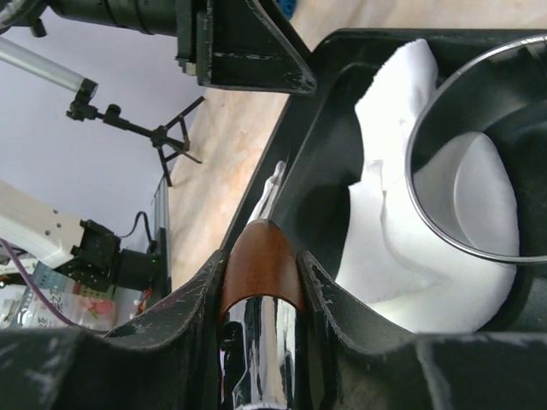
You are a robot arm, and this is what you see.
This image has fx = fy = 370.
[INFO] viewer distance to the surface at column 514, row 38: 13 centimetres
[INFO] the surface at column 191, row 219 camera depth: 56 centimetres
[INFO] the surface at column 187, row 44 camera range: 25 centimetres
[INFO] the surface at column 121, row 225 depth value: 91 centimetres
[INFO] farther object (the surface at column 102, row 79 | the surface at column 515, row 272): The surface at column 102, row 79
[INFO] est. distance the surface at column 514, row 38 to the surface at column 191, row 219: 48 centimetres
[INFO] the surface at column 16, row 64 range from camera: 58 centimetres
